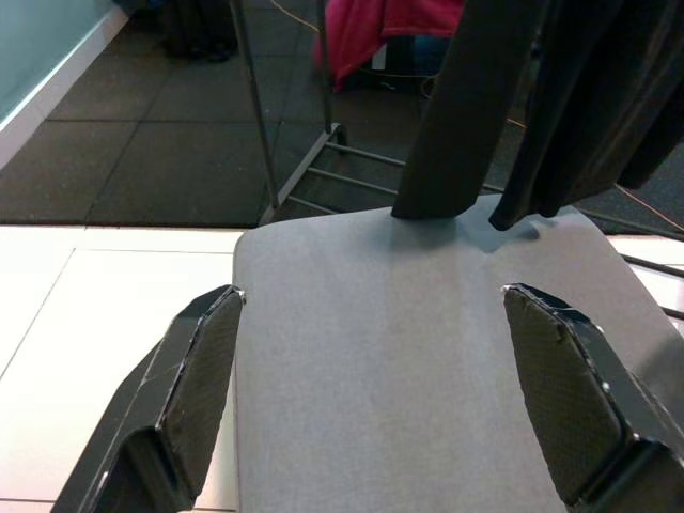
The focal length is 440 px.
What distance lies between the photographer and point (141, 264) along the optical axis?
1.03 meters

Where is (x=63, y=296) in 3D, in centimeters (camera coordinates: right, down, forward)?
(-62.9, 10.0, 96.9)

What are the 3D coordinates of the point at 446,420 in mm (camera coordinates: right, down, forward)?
(101, 171, 444)

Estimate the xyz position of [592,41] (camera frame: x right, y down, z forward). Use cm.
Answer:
(22.8, -19.5, 40.7)

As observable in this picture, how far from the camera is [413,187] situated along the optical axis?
0.58 m

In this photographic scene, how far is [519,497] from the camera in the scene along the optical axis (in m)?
0.41

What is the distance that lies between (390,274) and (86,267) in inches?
31.84

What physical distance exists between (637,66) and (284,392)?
487 mm

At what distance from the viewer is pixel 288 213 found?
3.459 feet

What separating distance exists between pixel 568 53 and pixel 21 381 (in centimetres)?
105.1

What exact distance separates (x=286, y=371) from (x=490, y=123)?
0.35m

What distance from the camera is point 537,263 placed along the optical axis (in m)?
0.56

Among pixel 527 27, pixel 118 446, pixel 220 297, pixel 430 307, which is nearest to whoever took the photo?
pixel 118 446

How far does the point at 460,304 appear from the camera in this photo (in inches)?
20.96

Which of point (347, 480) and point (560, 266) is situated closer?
point (347, 480)

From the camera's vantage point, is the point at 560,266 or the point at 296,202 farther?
the point at 296,202

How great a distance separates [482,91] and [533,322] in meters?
0.41

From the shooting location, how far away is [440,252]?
0.58 m

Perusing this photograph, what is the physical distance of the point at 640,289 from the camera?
0.54 metres

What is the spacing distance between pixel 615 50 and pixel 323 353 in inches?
16.66

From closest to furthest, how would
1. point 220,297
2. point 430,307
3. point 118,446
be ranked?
point 118,446 → point 220,297 → point 430,307

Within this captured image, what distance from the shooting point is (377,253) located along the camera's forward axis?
1.901 feet

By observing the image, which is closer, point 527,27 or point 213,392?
point 213,392
